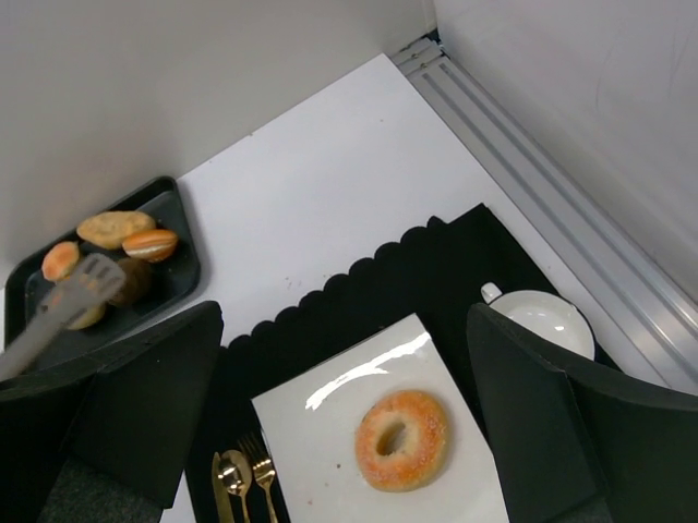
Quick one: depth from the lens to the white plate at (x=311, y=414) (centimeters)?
46

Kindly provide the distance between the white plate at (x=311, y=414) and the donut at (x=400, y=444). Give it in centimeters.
11

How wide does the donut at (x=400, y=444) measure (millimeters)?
87

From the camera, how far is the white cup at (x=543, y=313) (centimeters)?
41

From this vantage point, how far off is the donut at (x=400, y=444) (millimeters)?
409

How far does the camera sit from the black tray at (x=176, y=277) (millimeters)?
621

